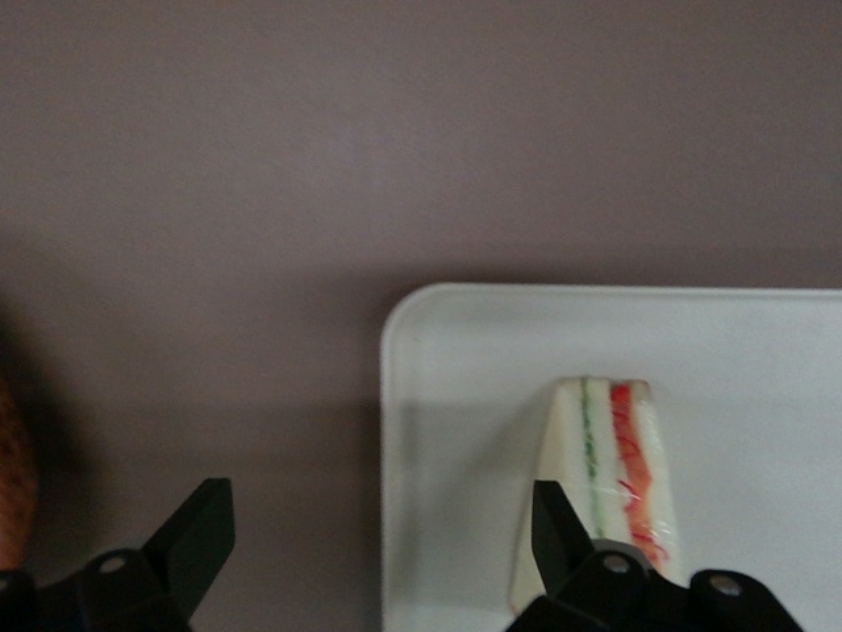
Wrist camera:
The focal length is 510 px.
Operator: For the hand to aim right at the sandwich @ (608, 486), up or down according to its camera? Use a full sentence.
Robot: To be aimed dead at the sandwich @ (608, 486), I should move in my camera view down.
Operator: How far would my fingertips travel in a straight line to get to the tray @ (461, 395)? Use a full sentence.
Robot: From the end effector fingertips to the tray @ (461, 395) it is 12.0 cm.
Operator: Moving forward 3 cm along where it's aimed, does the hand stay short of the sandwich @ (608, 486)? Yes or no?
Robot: yes
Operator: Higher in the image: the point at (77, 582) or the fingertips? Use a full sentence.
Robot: In the image, the fingertips appear higher than the point at (77, 582).
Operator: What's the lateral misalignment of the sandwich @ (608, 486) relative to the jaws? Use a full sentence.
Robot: The lateral offset of the sandwich @ (608, 486) from the gripper fingertips is 10.1 cm to the right.
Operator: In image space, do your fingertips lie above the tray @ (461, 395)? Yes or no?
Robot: No.
